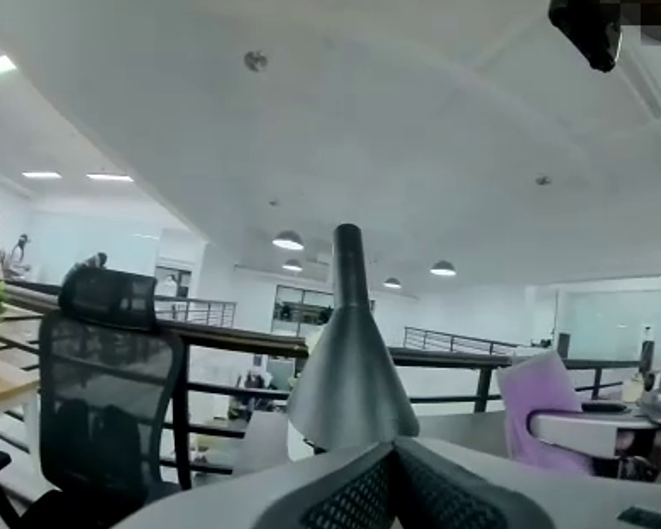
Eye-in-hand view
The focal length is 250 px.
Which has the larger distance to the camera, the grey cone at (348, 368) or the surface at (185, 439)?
surface at (185, 439)
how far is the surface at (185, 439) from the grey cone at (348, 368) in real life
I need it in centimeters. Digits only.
102.4
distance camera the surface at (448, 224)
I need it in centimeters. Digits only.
430.6
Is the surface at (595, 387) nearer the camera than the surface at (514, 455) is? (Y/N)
N
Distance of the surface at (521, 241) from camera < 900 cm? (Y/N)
Y
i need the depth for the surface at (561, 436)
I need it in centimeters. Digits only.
11.1
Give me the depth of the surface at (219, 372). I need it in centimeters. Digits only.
536.2
